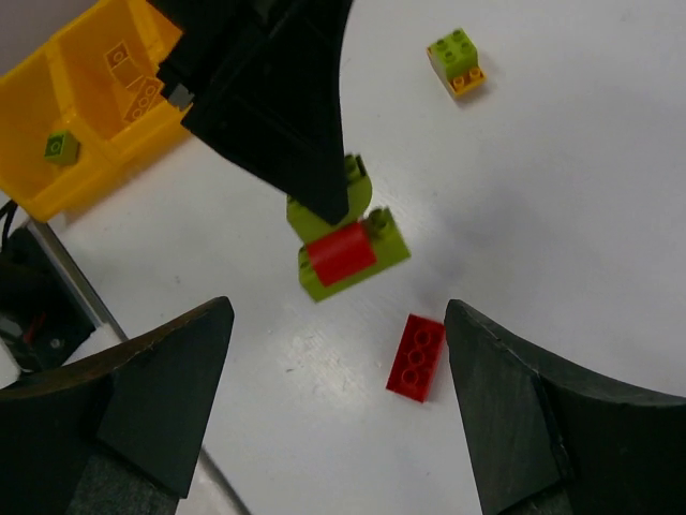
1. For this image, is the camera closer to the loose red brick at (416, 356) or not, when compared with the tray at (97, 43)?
yes
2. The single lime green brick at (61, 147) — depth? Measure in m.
0.531 metres
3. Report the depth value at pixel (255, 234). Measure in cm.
43.5 centimetres
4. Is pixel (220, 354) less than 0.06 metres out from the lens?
no
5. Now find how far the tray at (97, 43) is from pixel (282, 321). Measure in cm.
42.2 centimetres
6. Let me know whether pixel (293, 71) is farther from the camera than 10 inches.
no
